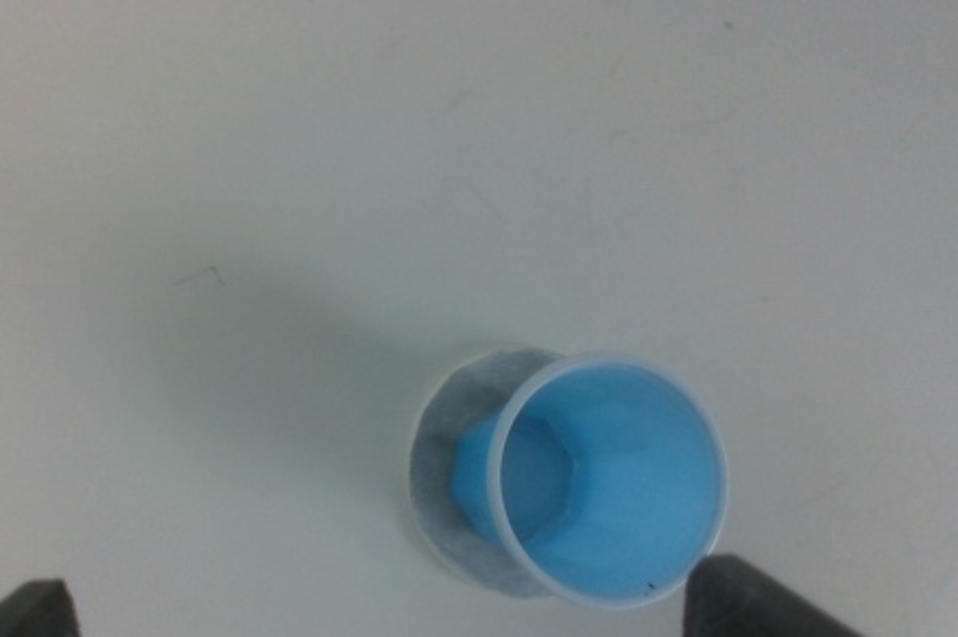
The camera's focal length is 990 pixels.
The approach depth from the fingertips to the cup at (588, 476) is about 22 cm.
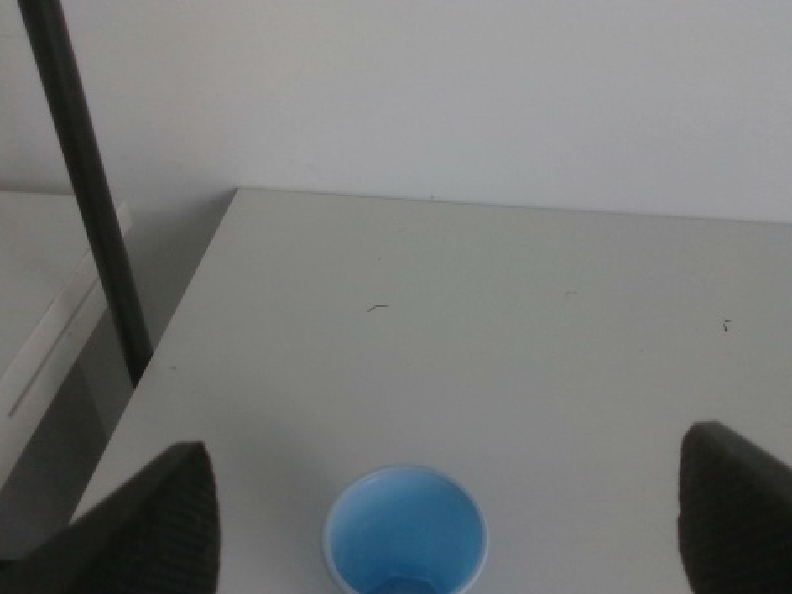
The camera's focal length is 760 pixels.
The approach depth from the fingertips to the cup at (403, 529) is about 20 cm.
